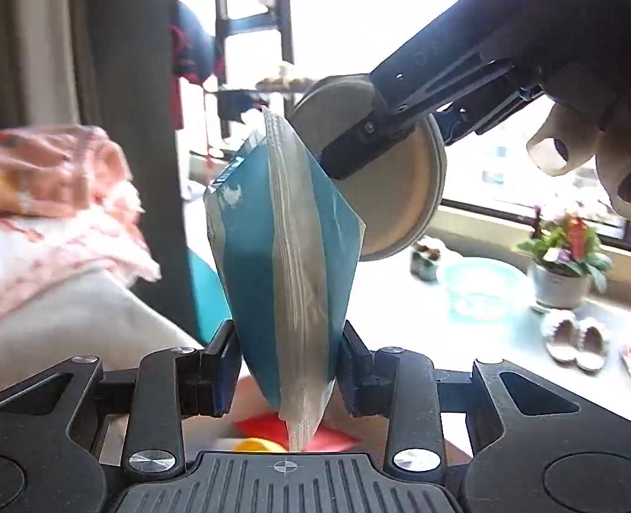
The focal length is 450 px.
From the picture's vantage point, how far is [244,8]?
2640 millimetres

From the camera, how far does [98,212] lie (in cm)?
46.9

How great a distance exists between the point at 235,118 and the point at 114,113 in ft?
5.58

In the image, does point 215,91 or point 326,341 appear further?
point 215,91

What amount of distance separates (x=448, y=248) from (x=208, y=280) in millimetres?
1283

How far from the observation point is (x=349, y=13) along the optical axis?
2.18m

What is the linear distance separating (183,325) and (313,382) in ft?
3.54

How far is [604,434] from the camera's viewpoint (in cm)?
6.4

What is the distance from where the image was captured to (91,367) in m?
0.09

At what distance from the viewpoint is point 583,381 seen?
1179mm

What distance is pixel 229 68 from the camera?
9.822 feet

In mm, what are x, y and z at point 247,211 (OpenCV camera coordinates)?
(-16, -11, 109)

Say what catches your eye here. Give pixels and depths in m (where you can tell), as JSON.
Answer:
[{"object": "teal bowl", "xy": [481, 288], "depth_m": 1.686}, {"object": "flowerpot", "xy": [562, 258], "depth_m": 1.452}, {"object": "round beige pouch", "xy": [409, 192]}]

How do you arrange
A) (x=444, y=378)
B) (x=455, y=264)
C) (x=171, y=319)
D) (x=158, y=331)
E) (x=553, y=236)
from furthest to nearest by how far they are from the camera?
(x=455, y=264), (x=553, y=236), (x=171, y=319), (x=158, y=331), (x=444, y=378)

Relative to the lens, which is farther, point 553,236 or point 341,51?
point 341,51

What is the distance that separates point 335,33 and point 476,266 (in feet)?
4.90

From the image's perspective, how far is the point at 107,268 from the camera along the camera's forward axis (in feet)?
1.43

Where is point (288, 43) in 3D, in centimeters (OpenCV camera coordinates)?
(-14.8, -125.8, 246.0)
